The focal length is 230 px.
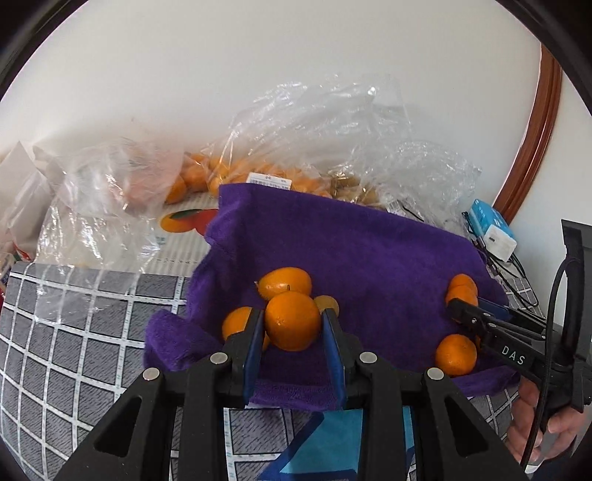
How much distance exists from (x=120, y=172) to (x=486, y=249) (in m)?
0.60

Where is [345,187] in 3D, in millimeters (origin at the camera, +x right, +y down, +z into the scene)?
(73, -95, 296)

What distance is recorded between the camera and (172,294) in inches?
6.65

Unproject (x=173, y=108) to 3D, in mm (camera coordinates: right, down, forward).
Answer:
(-183, -229, 261)

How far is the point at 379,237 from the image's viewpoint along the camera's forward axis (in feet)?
0.87

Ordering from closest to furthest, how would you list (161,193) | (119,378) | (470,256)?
1. (119,378)
2. (161,193)
3. (470,256)

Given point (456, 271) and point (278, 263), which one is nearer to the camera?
point (278, 263)

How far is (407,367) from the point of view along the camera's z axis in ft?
0.52

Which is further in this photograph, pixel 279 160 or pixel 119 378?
pixel 279 160

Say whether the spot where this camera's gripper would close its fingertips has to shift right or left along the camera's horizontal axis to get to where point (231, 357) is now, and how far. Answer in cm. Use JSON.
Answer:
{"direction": "left", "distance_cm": 2.2}

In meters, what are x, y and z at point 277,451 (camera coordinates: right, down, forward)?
(-0.010, 0.126, 0.107)

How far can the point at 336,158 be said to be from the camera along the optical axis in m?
0.31

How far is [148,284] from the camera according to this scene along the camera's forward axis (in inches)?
6.59

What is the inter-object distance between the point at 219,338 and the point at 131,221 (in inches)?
5.65

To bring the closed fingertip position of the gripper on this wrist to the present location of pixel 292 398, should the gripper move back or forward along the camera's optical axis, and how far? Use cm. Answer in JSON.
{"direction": "back", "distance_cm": 1.9}

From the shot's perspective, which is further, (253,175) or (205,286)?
(253,175)

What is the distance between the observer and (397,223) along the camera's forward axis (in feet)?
0.86

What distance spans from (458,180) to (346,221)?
0.23 m

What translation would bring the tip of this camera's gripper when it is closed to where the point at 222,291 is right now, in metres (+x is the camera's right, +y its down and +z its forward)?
(-0.050, -0.010, 0.028)

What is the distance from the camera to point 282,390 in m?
0.11

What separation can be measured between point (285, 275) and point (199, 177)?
0.657ft

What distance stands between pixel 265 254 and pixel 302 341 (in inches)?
4.90

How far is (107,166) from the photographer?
17.7 cm

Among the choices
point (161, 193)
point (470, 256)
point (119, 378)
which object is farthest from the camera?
point (470, 256)

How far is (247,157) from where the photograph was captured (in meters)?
0.27

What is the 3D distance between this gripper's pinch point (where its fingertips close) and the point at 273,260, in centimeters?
9.3

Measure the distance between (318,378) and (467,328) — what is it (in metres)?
0.19
